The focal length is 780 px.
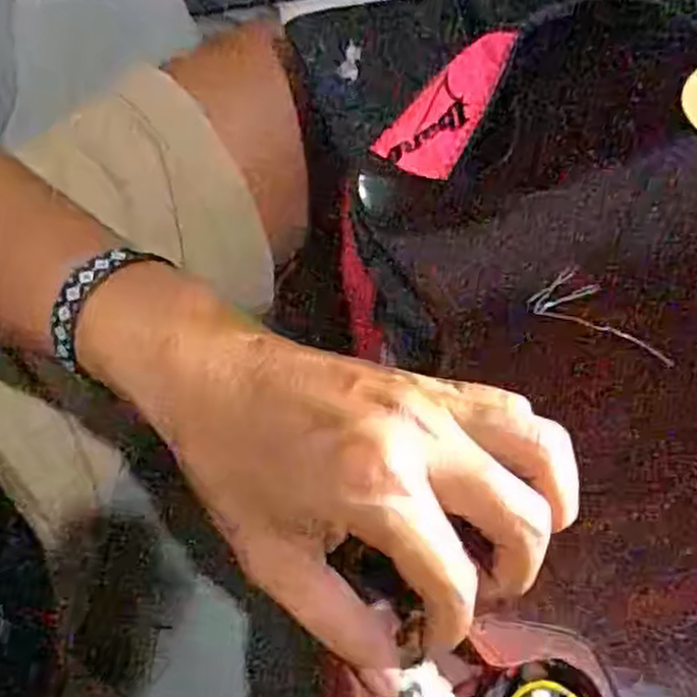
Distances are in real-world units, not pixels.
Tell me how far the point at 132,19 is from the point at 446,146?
0.391m

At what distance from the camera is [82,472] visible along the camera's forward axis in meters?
0.483

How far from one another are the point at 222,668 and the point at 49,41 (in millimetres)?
536

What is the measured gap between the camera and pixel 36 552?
1.415ft

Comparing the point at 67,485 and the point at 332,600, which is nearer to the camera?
the point at 332,600

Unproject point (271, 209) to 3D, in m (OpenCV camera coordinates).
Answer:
(-0.049, -0.090, 0.514)

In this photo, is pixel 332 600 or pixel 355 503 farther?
pixel 332 600

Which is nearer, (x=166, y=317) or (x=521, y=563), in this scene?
(x=521, y=563)

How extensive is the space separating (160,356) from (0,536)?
222 millimetres

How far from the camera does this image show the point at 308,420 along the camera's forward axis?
0.236m

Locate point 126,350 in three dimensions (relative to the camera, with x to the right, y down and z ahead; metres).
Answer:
(-0.075, 0.001, 0.270)

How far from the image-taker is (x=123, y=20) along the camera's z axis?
26.43 inches

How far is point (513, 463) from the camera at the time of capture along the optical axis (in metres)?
0.239

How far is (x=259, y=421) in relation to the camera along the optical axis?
9.62 inches

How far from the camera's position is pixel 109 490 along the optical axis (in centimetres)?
48.5

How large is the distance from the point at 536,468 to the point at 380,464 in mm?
53

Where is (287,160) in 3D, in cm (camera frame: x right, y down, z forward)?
(-3.7, -11.8, 49.5)

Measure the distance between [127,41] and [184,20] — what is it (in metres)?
0.059

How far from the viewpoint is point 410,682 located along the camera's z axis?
264 millimetres

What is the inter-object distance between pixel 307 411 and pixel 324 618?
0.246 feet

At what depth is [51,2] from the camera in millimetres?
669

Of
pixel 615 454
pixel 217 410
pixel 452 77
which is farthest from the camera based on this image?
pixel 615 454

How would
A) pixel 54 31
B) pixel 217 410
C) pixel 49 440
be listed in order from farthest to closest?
pixel 54 31, pixel 49 440, pixel 217 410
